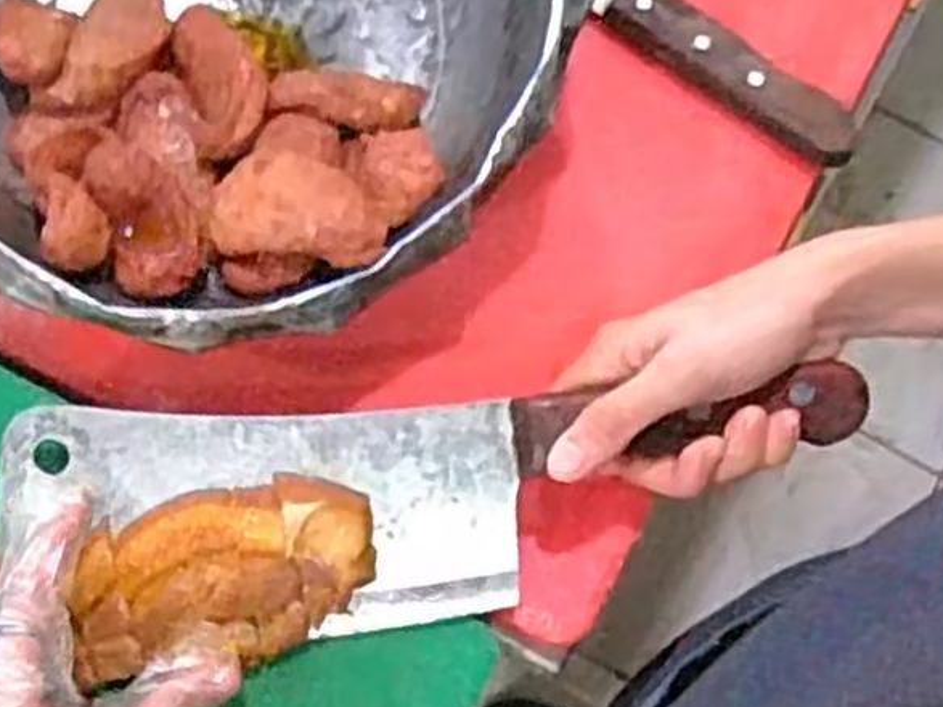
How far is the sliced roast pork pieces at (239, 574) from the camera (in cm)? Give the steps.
Endpoints: (66, 605), (376, 556)
True size ≈ 11.7 cm
Size in the image = √((376 - 66)² + (605 - 556)²) = 314 px
Focal length ≈ 1170 px
Depth = focal length × true size / size in the image = 1170 × 11.7 / 314 = 43.6 cm
